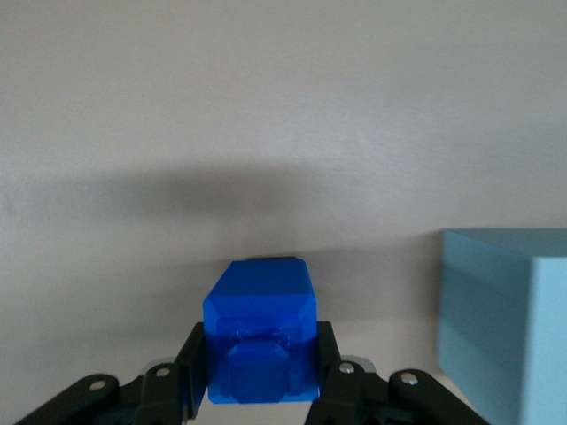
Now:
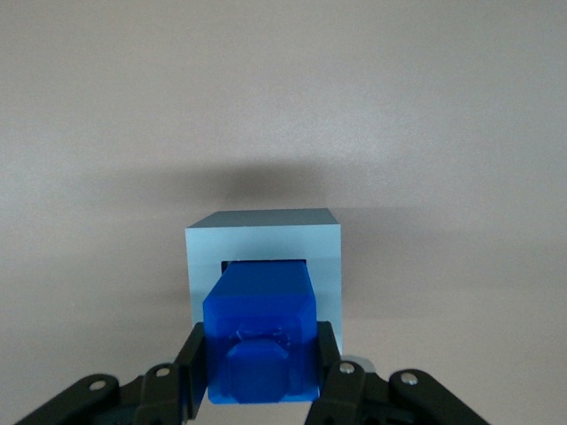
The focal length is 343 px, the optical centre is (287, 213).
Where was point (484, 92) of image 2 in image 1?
out of view
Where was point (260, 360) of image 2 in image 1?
moved
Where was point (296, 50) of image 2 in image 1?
[546, 36]
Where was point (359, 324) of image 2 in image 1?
out of view
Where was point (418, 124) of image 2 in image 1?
out of view
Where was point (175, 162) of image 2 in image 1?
[392, 181]
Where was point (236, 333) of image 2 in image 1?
moved
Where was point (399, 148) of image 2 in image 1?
out of view
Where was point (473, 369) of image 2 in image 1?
out of view
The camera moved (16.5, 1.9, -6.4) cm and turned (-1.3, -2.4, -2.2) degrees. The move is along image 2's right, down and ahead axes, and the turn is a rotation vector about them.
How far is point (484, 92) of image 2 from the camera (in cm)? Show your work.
Match in image 1: out of view, so can't triangulate
Estimated depth: about 26.4 cm
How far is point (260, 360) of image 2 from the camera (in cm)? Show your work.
Match in image 1: it moved, so can't triangulate
Estimated depth: about 12.7 cm
